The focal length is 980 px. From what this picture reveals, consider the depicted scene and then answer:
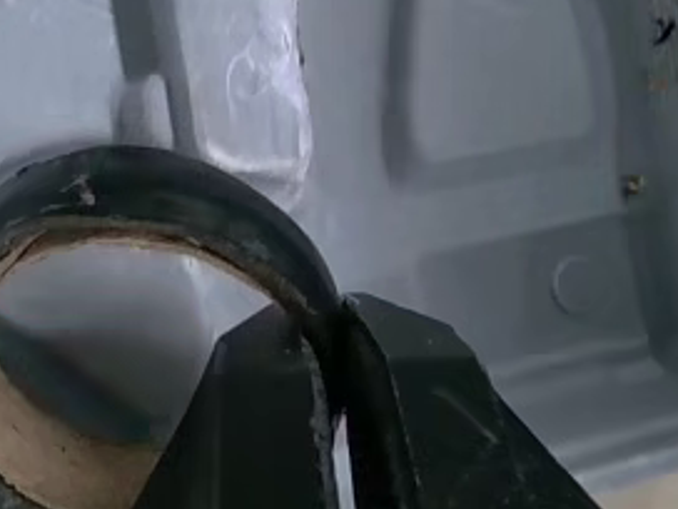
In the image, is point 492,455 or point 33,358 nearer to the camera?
point 492,455

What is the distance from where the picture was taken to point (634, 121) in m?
0.132

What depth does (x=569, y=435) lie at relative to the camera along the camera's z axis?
0.386 feet

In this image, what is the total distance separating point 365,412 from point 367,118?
0.182ft

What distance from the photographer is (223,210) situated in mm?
95

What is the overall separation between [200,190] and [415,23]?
4.7cm

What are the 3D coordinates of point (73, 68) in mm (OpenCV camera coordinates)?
(-31, -22, 111)

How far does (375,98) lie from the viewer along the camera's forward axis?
5.01 inches

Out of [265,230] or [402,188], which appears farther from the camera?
[402,188]

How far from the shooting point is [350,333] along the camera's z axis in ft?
0.301

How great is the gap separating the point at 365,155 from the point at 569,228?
2.9 cm

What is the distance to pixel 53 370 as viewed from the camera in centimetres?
10.3

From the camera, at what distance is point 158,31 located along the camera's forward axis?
0.111 meters

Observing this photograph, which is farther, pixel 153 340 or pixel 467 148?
pixel 467 148

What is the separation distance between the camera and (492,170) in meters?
0.131

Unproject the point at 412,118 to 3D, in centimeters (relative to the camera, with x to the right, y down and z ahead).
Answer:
(0.9, -1.8, 12.9)

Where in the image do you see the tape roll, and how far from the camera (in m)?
[83, 170], 0.094 m

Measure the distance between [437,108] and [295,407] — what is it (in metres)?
0.064
